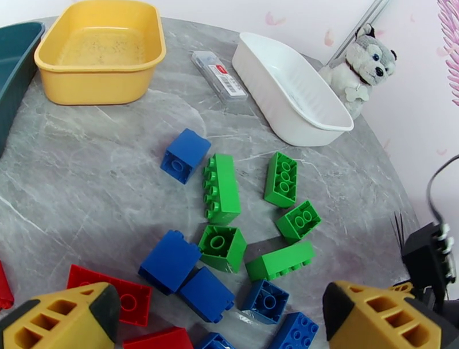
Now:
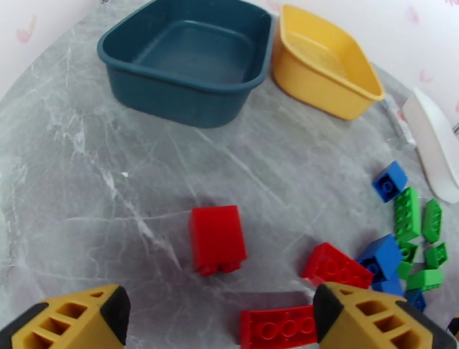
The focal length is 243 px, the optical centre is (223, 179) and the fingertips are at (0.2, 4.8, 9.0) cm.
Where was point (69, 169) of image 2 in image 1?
out of view
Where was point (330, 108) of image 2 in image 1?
[99, 100]
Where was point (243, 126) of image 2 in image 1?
[9, 160]
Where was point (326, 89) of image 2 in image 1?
[81, 83]
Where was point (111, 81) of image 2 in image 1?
out of view
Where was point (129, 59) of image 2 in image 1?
out of view
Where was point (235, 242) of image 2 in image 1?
out of view
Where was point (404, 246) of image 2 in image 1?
[217, 232]
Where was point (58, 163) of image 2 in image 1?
out of view
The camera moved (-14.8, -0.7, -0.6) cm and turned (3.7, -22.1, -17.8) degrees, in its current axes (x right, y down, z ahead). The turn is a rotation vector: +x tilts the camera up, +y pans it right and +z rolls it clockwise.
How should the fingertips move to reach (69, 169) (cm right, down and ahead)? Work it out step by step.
Same point in image 1: out of view, so can't triangulate
Depth by eye ≈ 18.0 cm
Right of the camera ≈ -13.6 cm
Down from the camera ≈ -0.9 cm
Offset = (right, down, depth) − fingertips = (-13.6, -0.9, 18.0) − (0.2, 4.8, 9.0) = (-13.8, -5.7, 9.0) cm
Between the fingers? no
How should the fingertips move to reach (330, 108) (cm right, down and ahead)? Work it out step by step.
Same point in image 1: (99, 100)
Lens distortion: too large to triangulate
Depth by eye ≈ 27.8 cm
Right of the camera ≈ 13.8 cm
Down from the camera ≈ -9.1 cm
Offset = (right, down, depth) − fingertips = (13.8, -9.1, 27.8) − (0.2, 4.8, 9.0) = (13.6, -13.9, 18.8) cm
Between the fingers? no
